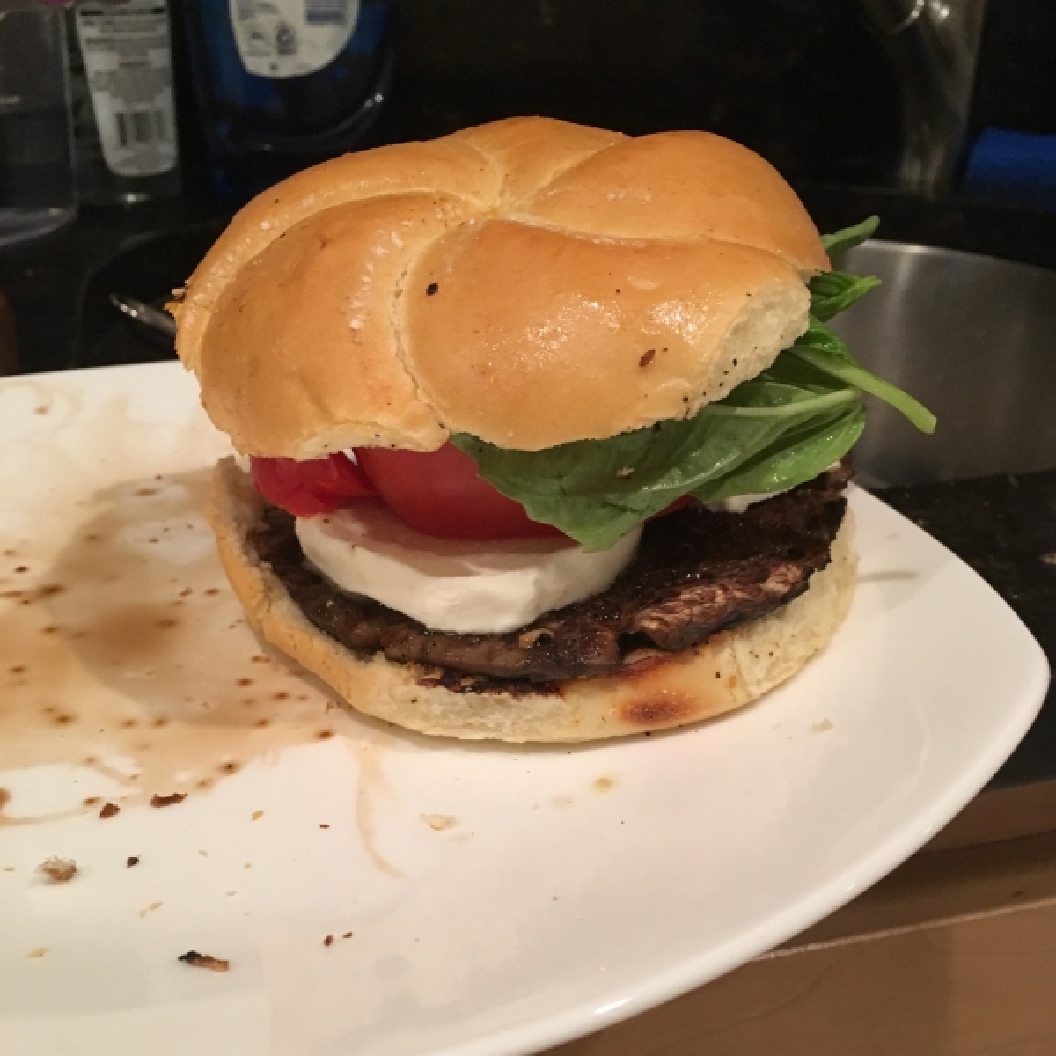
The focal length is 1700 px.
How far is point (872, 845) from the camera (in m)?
0.252
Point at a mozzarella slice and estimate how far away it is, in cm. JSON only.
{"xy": [456, 571], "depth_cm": 28.5}
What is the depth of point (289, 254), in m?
0.284
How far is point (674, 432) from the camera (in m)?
0.273
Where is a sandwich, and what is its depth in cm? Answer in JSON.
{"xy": [535, 425], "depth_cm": 26.2}
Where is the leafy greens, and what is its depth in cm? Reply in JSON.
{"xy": [715, 439], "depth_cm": 27.7}
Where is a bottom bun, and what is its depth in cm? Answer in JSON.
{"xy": [532, 706], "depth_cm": 28.3}
